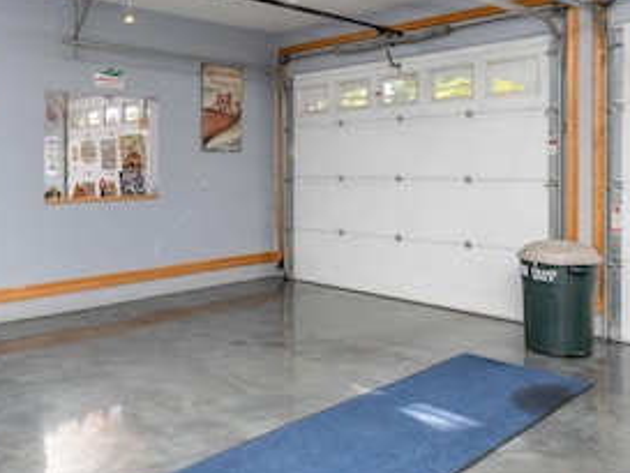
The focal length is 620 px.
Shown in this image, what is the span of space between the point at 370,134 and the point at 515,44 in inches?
72.2

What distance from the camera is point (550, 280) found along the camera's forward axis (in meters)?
5.16

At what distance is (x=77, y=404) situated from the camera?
3.81 m

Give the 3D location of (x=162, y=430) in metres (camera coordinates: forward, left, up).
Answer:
(3.52, 0.88, -1.08)

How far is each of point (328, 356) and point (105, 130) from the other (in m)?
3.47

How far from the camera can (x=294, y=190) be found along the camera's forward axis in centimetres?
807

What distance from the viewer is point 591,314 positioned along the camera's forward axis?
17.3ft

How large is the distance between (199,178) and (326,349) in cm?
291

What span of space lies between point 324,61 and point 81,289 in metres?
3.96

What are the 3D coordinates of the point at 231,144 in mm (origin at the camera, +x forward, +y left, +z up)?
(7507, 1056, 1143)

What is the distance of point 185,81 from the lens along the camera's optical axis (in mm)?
6930

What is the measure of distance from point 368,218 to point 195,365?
325 cm

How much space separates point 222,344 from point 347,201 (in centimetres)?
288

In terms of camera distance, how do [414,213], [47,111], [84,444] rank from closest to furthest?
[84,444]
[47,111]
[414,213]

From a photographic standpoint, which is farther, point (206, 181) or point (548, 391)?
point (206, 181)

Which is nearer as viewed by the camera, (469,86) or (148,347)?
(148,347)

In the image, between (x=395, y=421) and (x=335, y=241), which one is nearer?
(x=395, y=421)

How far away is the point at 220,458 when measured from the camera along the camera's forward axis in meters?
3.23

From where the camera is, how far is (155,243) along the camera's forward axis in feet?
22.3

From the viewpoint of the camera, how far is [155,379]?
4.32m

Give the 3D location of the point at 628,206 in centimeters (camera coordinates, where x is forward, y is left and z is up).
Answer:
(552, -251, 27)

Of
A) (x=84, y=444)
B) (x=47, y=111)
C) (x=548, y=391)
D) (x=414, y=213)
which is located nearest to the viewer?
(x=84, y=444)

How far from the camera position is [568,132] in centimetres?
569
